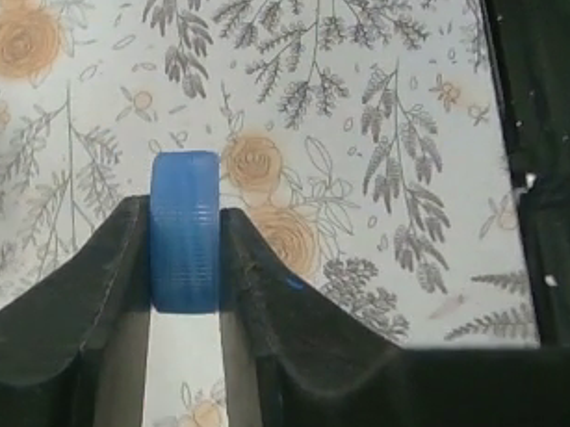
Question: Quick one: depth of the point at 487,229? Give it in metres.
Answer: 0.334 metres

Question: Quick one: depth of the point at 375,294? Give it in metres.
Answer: 0.330 metres

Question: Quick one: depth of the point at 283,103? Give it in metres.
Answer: 0.351 metres

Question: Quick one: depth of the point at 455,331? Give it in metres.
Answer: 0.325 metres

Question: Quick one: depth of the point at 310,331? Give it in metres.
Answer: 0.093 metres

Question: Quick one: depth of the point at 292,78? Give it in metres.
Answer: 0.354 metres

